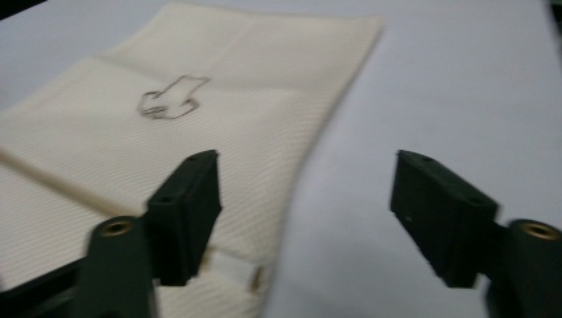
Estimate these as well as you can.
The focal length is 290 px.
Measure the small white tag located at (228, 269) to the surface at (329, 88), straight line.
17.0 cm
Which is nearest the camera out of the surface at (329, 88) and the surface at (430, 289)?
The nearer one is the surface at (430, 289).
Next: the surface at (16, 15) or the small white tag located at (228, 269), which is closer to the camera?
The small white tag located at (228, 269) is the nearer one.
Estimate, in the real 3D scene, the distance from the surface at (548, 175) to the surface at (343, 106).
The distance is about 13.6 cm.
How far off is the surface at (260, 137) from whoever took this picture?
Approximately 22.0 cm.
